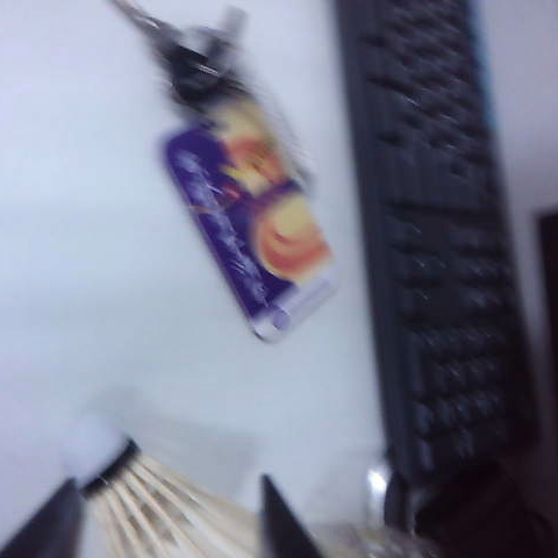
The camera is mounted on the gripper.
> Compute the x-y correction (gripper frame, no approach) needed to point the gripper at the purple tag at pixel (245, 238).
1.6cm to the right, then 4.0cm down
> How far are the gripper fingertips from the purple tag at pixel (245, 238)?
17.8cm
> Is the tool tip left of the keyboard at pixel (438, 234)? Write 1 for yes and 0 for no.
1
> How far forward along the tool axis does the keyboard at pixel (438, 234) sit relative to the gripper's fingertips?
22.2cm
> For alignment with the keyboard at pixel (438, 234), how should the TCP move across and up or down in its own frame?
13.2cm to the right, then 6.1cm down
